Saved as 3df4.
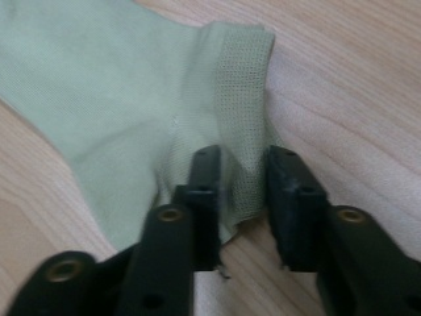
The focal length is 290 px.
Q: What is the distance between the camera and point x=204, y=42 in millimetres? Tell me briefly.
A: Maybe 91 mm.
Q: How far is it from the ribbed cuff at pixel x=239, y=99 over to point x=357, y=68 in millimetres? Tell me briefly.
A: 66 mm
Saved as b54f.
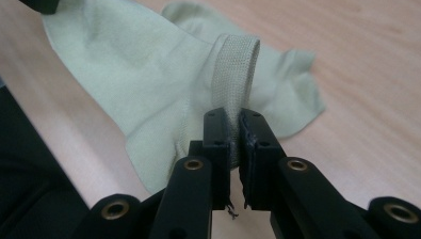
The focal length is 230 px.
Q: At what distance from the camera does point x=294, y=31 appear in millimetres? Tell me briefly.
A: Close to 260 mm.
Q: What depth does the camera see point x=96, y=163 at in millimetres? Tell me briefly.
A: About 205 mm.
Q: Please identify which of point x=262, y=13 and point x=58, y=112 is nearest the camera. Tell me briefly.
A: Point x=58, y=112 is nearer the lens.
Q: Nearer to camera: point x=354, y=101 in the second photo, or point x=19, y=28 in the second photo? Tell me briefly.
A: Point x=354, y=101 in the second photo sits closer.
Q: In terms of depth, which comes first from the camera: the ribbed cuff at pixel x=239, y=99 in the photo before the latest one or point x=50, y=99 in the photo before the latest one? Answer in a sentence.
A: The nearer one is the ribbed cuff at pixel x=239, y=99 in the photo before the latest one.
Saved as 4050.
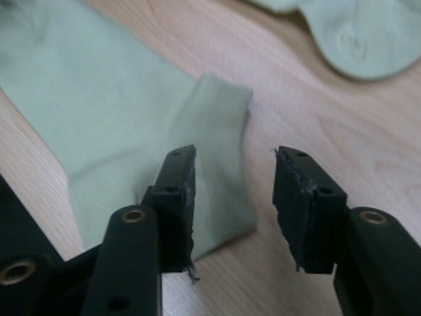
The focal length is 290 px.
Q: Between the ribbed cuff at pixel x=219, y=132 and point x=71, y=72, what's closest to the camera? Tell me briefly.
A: the ribbed cuff at pixel x=219, y=132
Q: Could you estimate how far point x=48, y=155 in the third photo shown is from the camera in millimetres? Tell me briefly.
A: Close to 142 mm.
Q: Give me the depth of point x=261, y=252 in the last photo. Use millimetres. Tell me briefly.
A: Maybe 119 mm.
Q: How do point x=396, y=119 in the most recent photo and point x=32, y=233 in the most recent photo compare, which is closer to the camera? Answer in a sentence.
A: The nearer one is point x=396, y=119 in the most recent photo.
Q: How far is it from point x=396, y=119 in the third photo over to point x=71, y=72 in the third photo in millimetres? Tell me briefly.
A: Roughly 163 mm in a straight line.
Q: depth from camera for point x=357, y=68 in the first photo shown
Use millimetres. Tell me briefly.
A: 119 mm, roughly.
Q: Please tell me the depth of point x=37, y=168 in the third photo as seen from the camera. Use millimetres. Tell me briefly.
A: It's about 140 mm away.
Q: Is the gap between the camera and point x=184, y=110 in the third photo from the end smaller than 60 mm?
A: No.
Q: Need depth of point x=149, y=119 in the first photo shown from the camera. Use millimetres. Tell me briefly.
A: 101 mm or so.
